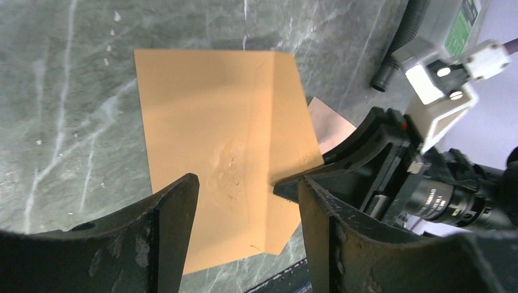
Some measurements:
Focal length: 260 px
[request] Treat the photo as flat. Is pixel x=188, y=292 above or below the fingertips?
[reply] Pixel x=188, y=292 appears below the fingertips in the photo.
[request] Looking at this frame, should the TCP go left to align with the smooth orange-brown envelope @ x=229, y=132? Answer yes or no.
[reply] Yes.
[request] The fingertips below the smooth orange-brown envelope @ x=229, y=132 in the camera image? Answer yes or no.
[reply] Yes.
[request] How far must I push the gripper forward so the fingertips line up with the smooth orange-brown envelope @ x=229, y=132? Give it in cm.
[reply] In the gripper's forward direction, the gap from the tips to the smooth orange-brown envelope @ x=229, y=132 measures 8.4 cm.
